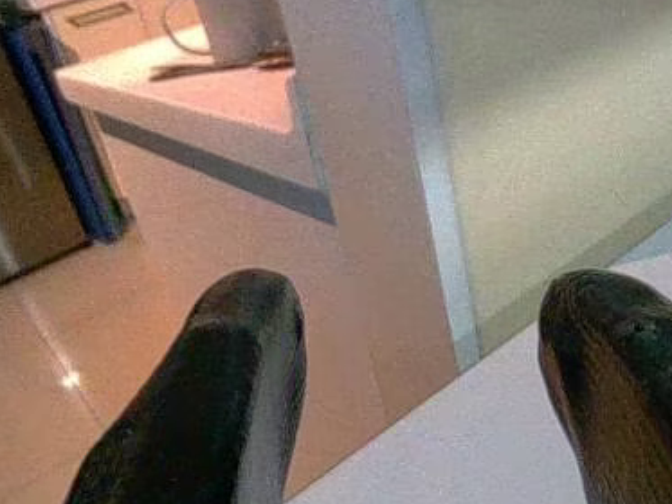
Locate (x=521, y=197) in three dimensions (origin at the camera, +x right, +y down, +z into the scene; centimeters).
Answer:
(10.9, -3.2, 42.4)

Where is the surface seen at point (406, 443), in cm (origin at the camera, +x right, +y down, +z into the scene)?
(3.0, 8.1, 30.8)

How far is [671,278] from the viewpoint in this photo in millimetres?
380

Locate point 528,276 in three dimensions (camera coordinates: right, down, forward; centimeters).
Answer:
(11.8, 1.5, 44.5)

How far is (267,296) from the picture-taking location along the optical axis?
89mm

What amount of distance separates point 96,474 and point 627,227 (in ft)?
1.601

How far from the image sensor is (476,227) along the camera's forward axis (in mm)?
407

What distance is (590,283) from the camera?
0.286ft

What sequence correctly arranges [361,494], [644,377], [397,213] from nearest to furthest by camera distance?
1. [644,377]
2. [361,494]
3. [397,213]

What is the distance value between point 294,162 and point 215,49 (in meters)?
0.356

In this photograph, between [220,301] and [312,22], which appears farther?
[312,22]

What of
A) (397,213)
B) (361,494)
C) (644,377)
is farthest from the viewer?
(397,213)

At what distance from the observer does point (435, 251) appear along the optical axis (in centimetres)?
39.3

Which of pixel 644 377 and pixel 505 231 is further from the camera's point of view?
pixel 505 231

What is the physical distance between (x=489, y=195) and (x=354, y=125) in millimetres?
85

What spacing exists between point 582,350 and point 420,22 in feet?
0.952

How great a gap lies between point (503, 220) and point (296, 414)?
0.339 meters

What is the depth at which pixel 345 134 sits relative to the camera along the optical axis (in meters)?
0.406

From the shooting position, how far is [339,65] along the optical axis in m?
0.379

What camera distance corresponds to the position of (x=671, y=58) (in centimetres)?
48.3

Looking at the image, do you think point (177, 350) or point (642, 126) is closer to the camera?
point (177, 350)

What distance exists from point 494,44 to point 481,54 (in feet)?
0.035

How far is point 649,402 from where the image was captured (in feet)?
0.222
